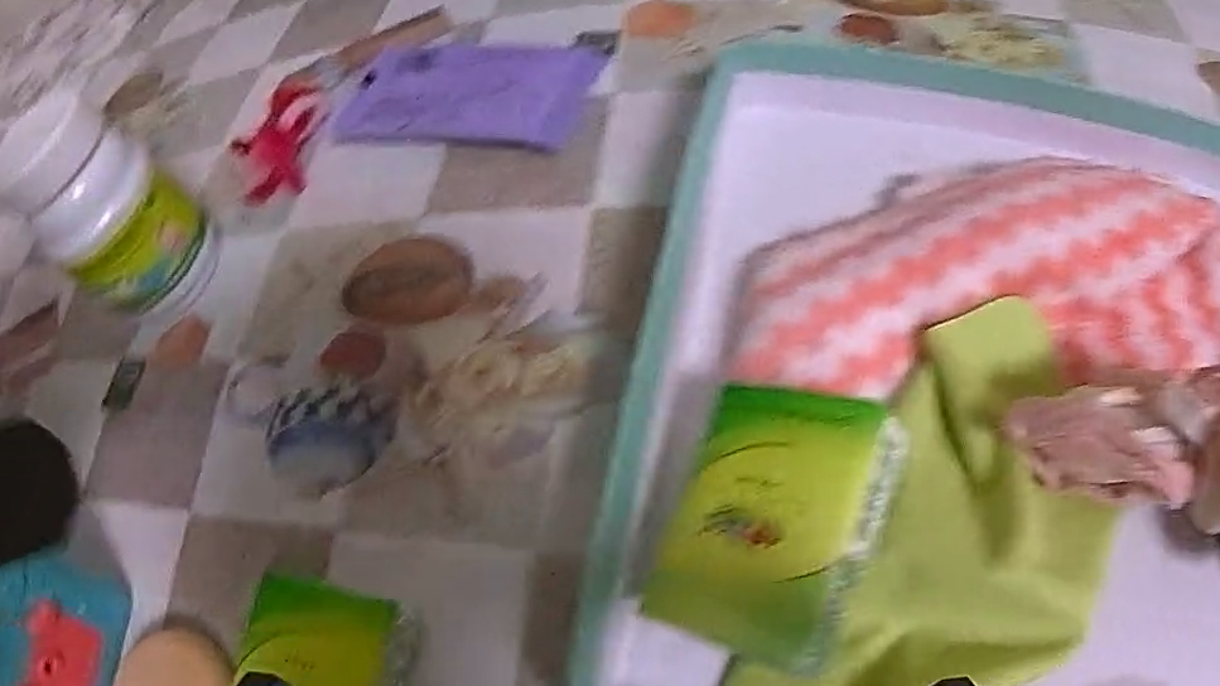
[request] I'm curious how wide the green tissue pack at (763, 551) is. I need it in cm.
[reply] ~4.8 cm.
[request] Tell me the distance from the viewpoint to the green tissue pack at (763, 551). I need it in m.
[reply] ~0.170 m.
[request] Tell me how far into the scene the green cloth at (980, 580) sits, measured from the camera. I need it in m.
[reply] ~0.163 m.
